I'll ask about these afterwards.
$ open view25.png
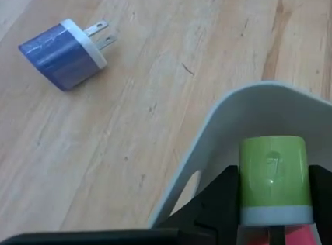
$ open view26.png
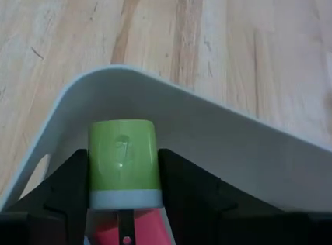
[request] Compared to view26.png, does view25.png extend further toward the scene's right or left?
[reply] left
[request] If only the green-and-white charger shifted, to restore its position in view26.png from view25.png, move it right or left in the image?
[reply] left
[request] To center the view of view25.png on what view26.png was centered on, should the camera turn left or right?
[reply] right
